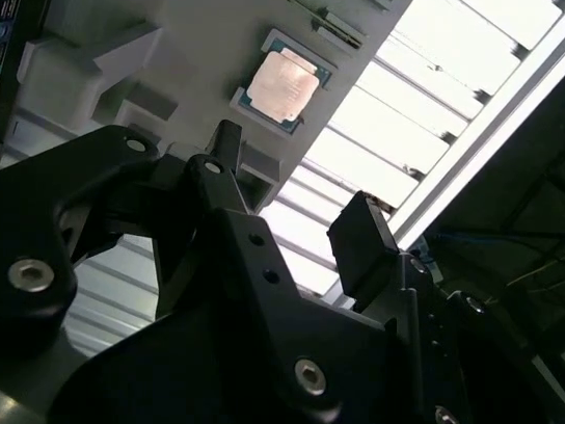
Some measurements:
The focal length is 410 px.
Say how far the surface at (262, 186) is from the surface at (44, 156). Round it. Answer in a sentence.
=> The straight-line distance between the surface at (262, 186) and the surface at (44, 156) is 25 centimeters.
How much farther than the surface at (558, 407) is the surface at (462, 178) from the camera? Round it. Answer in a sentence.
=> Compared with the surface at (558, 407), the surface at (462, 178) is farther from the lens by 27 centimeters.
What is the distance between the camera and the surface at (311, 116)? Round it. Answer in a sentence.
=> Relative to the camera, the surface at (311, 116) sits at a depth of 32 centimeters.
